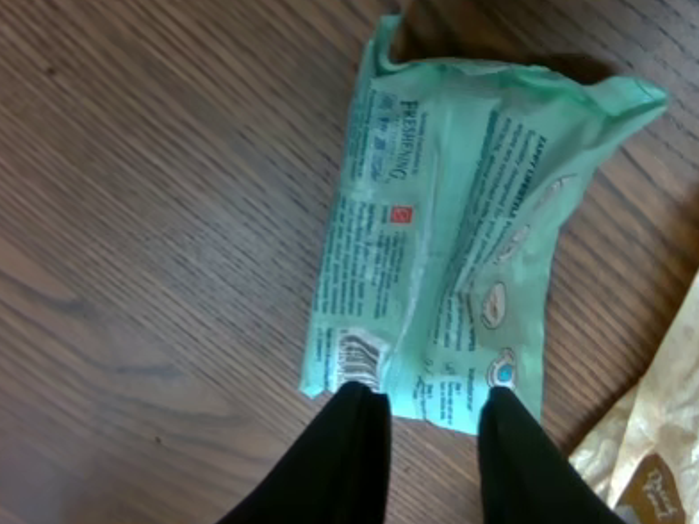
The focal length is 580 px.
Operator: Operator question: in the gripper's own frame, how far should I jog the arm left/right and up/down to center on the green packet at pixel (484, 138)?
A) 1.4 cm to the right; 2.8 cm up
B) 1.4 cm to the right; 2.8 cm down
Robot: A
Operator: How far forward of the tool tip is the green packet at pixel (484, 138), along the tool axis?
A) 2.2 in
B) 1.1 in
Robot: A
